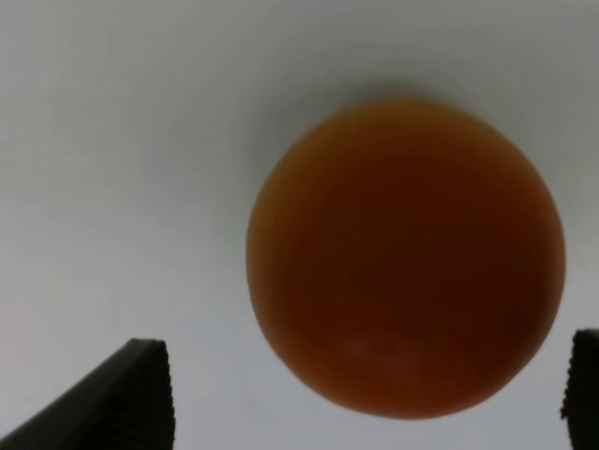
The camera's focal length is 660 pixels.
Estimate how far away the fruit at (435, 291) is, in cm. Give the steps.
True span ≈ 5.9 cm
Endpoints: (291, 146), (517, 373)
Apparent span = sqrt((517 - 291)^2 + (373 - 146)^2) = 320 px
Distance from the camera = focal length * true span / apparent span = 660 * 5.9 / 320 = 12.2 cm
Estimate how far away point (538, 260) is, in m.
0.12
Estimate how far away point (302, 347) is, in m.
0.12
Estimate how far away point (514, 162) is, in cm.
12.3
